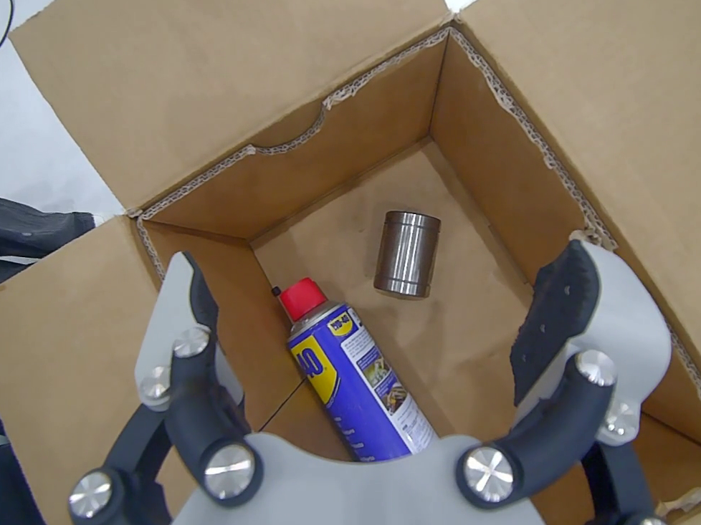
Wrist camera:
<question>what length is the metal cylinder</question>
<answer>roughly 7 centimeters</answer>
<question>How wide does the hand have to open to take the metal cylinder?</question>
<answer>roughly 5 centimeters</answer>
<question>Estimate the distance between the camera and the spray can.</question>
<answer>roughly 27 centimeters</answer>
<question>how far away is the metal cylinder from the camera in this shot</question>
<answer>roughly 29 centimeters</answer>
